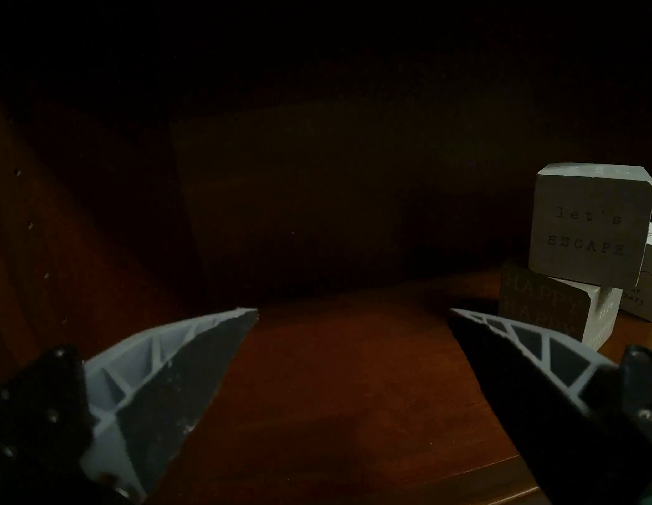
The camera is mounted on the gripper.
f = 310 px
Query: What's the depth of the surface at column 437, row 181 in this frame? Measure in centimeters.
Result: 40 centimeters
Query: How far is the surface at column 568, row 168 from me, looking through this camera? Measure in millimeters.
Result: 205 millimeters
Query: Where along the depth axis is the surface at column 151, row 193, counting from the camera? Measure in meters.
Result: 0.31 meters
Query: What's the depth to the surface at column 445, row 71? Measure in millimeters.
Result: 348 millimeters
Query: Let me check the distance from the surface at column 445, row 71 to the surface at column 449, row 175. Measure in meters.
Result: 0.14 meters
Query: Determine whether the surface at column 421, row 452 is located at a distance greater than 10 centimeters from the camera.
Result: yes
